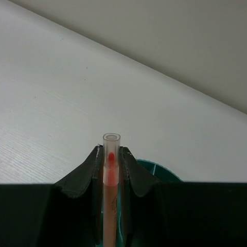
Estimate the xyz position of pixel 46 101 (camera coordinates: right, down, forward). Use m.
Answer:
(-0.141, -0.040, 0.363)

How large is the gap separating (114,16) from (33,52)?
0.19m

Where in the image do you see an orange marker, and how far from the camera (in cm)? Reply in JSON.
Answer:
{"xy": [110, 161], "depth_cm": 15.0}

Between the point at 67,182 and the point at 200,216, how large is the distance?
0.06m

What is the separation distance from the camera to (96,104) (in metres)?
0.39

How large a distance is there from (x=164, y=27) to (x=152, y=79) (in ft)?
0.35

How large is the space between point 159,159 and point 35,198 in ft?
1.12

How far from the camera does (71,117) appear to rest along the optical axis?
35.9 centimetres

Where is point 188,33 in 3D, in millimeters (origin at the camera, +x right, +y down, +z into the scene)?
(124, -174, 395)

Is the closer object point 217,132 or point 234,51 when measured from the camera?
point 234,51

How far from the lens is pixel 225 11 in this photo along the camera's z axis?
0.35 m

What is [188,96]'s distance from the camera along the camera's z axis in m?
0.46

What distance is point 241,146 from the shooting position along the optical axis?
0.42m

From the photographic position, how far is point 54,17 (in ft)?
1.57

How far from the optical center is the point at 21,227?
2.9 cm

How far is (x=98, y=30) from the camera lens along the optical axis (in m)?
0.46

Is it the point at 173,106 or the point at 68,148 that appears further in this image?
the point at 173,106
